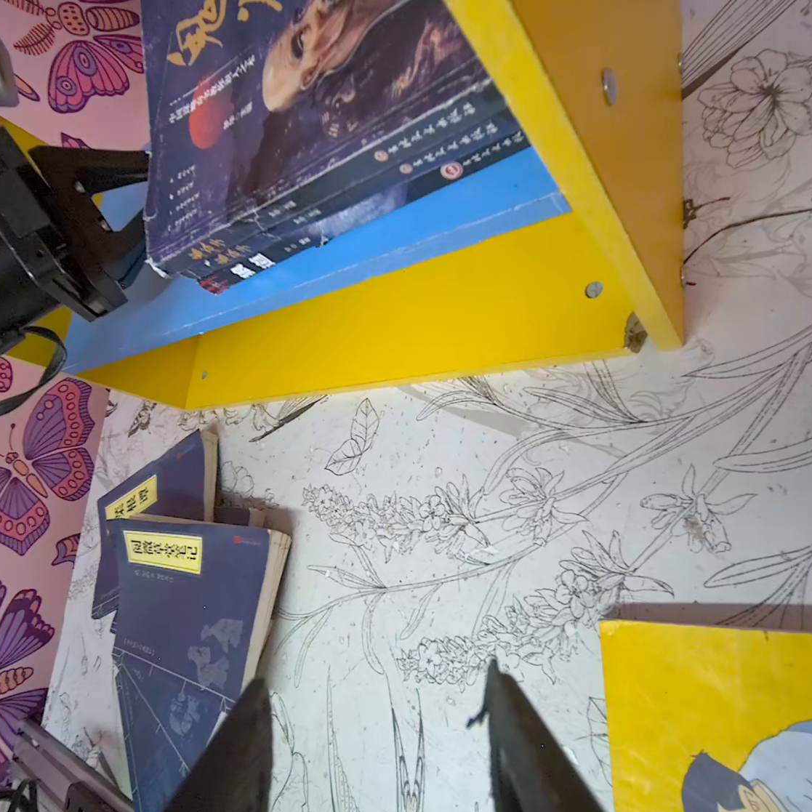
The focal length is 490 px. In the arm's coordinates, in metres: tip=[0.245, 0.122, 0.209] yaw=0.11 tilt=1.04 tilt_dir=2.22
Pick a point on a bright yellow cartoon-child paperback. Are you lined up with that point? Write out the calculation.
Bright yellow cartoon-child paperback: at (803, 749)
Spot straight below the gripper: (637, 657)
Offset right in the picture ≈ 0.052 m
Offset up in the picture ≈ -0.028 m
Picture right, in the arm's axes = (cos(yaw), sin(yaw)) = (cos(0.11), sin(0.11)) = (0.994, 0.110)
Picture up, in the arm's axes = (-sin(yaw), cos(yaw)) = (-0.110, 0.994)
Move = offset right × picture right + offset up × picture up = 0.052 × (0.994, 0.110) + (-0.028) × (-0.110, 0.994) = (0.055, -0.022) m
Goal = tip + move = (0.245, 0.122) + (0.055, -0.022) = (0.300, 0.100) m
Length of the move = √(0.055² + (-0.022)²) = 0.059 m
Lined up (within 0.02 m)? 0.059 ≥ 0.02, so no
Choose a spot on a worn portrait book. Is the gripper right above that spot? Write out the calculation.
Worn portrait book: at (284, 89)
Spot straight below the gripper: (637, 657)
Offset right in the picture ≈ -0.049 m
Offset up in the picture ≈ 0.207 m
Picture right, in the arm's axes = (cos(yaw), sin(yaw)) = (cos(0.11), sin(0.11)) = (0.994, 0.110)
Picture up, in the arm's axes = (-sin(yaw), cos(yaw)) = (-0.110, 0.994)
Move = offset right × picture right + offset up × picture up = -0.049 × (0.994, 0.110) + 0.207 × (-0.110, 0.994) = (-0.071, 0.200) m
Goal = tip + move = (0.245, 0.122) + (-0.071, 0.200) = (0.174, 0.322) m
Length of the move = √((-0.071)² + 0.200²) = 0.212 m
Lined up (within 0.02 m)? 0.212 ≥ 0.02, so no
